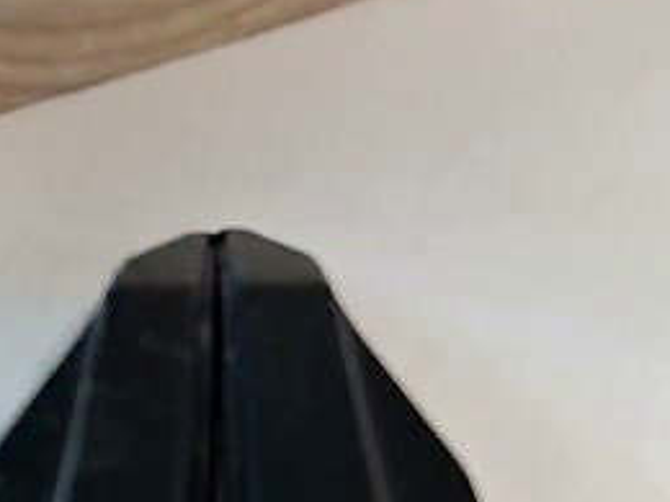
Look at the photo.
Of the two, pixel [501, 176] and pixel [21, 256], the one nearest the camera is pixel [21, 256].
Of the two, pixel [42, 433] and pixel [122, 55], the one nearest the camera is pixel [42, 433].
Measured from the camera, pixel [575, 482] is 4.1 inches away.
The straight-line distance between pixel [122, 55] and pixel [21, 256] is 1.3 inches.
